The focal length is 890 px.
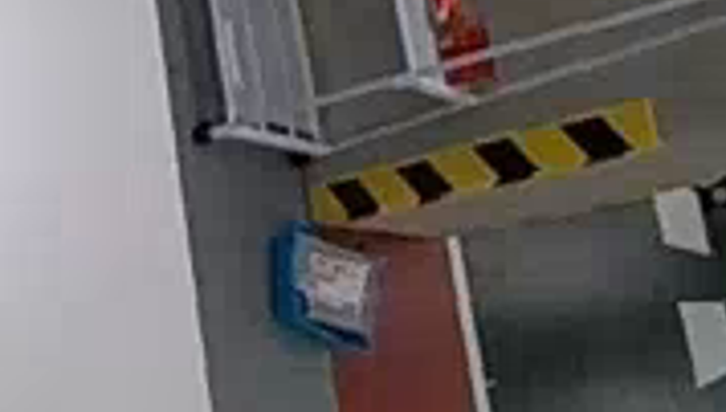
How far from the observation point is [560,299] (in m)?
3.93

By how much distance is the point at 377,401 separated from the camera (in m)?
2.33

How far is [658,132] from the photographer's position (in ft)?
6.09

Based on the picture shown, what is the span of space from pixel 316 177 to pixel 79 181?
178.3 centimetres

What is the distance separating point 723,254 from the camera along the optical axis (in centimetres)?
832.5

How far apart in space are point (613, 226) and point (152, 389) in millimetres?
4898

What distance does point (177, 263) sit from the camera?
1.405 ft

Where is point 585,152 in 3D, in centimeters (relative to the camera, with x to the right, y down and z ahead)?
(44.3, -10.9, 191.5)

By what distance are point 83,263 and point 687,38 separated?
1.65 metres

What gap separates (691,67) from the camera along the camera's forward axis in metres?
1.81

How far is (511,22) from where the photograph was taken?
198.5cm

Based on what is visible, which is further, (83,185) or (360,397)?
(360,397)

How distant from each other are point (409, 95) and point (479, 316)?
4.118 feet

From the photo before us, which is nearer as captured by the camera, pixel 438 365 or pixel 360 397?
pixel 360 397

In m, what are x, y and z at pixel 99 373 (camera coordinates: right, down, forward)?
(-0.114, 0.073, 0.369)

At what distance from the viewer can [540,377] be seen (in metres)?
3.47

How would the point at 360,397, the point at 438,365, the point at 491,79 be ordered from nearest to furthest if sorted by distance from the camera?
the point at 491,79 → the point at 360,397 → the point at 438,365

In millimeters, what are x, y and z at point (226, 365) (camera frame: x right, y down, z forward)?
(-281, 325, 1783)

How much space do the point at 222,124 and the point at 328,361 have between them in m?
0.64

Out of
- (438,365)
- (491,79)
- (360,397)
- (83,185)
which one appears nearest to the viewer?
(83,185)

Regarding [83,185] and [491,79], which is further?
[491,79]

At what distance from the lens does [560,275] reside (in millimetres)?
4018

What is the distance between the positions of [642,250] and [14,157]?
18.206 ft
